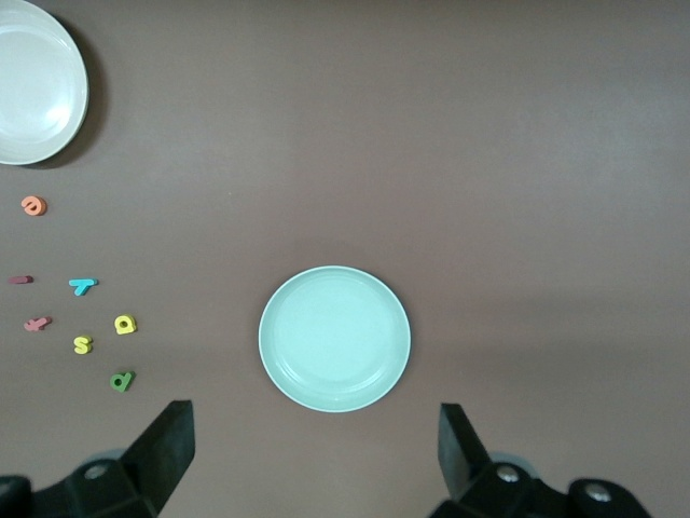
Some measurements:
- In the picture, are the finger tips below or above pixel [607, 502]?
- above
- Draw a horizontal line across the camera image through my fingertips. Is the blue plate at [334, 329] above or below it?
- above
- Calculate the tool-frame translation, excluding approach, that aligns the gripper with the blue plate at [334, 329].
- 0.3 cm left; 7.9 cm down
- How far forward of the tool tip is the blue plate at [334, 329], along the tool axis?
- 39.2 cm
